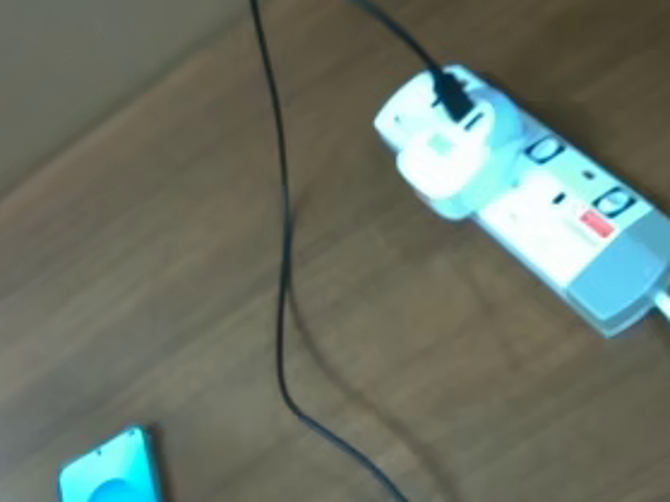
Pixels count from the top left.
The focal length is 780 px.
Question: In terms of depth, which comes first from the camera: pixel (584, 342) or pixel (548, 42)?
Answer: Pixel (584, 342) is closer to the camera.

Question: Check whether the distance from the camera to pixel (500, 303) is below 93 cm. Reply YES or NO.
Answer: YES.

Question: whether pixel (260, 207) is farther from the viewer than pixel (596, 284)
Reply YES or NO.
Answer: YES.

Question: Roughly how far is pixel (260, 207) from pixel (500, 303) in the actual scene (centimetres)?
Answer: 19.0 cm or so.

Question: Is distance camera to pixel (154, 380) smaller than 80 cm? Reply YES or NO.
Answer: YES.

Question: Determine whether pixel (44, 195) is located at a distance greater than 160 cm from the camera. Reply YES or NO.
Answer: NO.

